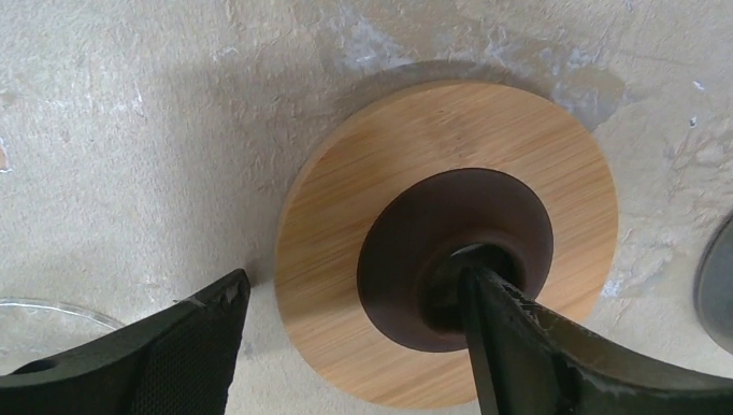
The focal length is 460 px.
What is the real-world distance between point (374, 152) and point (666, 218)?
12.7 centimetres

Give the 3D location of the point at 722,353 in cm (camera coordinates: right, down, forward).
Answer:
(17.2, 7.0, 21.4)

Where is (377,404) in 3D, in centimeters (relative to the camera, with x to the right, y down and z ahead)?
(0.5, 7.9, 18.5)

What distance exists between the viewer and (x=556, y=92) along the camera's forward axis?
15.0 centimetres

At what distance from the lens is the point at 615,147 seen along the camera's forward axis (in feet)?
0.53

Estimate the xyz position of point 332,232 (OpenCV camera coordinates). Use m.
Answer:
(-0.010, 0.008, 0.140)

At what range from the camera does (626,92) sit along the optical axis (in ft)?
0.51

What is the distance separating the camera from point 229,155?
139 mm

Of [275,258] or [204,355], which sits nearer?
[204,355]

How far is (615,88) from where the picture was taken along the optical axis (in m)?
0.15

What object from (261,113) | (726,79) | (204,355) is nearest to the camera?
(204,355)

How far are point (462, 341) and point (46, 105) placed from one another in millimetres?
142

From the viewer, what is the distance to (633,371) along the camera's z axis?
69 millimetres

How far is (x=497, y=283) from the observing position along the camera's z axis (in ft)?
0.43

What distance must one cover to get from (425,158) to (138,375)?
91 mm

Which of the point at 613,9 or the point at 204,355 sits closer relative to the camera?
the point at 204,355

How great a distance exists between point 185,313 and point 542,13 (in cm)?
13.1

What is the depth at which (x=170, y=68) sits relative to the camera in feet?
0.42

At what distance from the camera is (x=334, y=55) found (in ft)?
0.44

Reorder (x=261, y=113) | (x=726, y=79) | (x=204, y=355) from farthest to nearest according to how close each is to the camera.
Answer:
(x=726, y=79), (x=261, y=113), (x=204, y=355)

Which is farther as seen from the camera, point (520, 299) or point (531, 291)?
point (531, 291)

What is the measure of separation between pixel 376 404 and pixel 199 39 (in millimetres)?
146
